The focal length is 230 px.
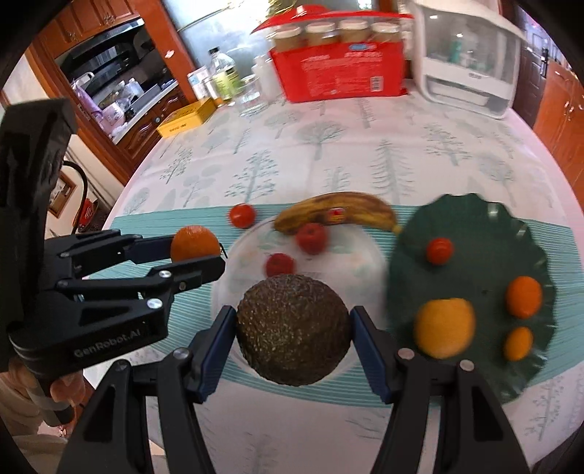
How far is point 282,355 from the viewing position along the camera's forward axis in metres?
0.09

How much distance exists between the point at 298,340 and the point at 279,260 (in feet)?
0.46

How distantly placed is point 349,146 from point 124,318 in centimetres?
36.2

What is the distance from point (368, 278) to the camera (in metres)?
0.22

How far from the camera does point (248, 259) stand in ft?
0.89

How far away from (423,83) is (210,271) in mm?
550

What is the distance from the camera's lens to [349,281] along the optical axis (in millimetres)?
228

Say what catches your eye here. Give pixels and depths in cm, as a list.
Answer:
- red tomato (242, 215): 27.7 cm
- dark green leaf plate (475, 233): 19.8 cm
- yellow box (186, 119): 51.3 cm
- mandarin (193, 243): 14.1 cm
- red fruit (440, 251): 18.7 cm
- red box (339, 77): 36.3 cm

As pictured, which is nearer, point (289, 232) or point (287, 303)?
point (287, 303)

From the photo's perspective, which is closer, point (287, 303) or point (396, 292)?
point (287, 303)

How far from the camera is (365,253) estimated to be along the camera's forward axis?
23.7 centimetres

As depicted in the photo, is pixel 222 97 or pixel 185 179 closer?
pixel 185 179

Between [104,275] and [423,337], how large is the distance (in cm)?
54.0

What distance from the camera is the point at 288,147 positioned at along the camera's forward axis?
0.36 m

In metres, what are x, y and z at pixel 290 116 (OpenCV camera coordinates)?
(-0.005, -0.290, 0.419)

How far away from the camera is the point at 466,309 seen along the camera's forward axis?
137 millimetres

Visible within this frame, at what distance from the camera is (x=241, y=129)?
1.449 ft

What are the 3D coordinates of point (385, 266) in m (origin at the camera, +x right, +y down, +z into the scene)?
(0.100, 0.017, 0.225)
